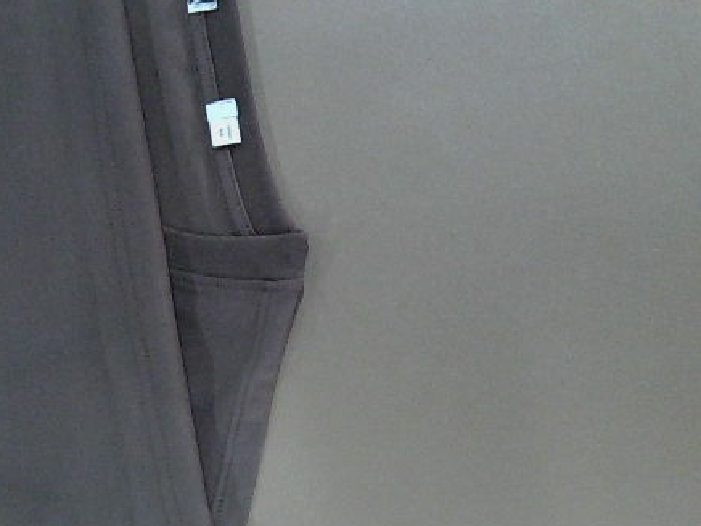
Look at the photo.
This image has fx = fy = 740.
1. Kindly provide the distance between pixel (532, 489) and pixel (233, 517). (in mm) No need to be exact. Reply in plain English.
About 117 millimetres.
2. How much distance lies between pixel (243, 316) and pixel (582, 118), point to point (mm)? No need to be exact. Reply in plain English.
Close to 151 millimetres.
3. What's the distance to pixel (233, 517) from the camera position (mm)? No need to be exact. Reply in plain English.
295 millimetres, roughly.
4. How far away does pixel (301, 129) sit from the point where this was shot (mm)? No need to be exact. Reply in plain English.
It's about 306 millimetres away.
5. Find the distance between pixel (532, 489) and the camera. (in mm) No need to be exact. Reply in plain English.
That's 281 millimetres.
6. Say how far pixel (224, 232) is from pixel (407, 409). (in mm) No need to be exact. Reply in plain English.
approx 103 millimetres
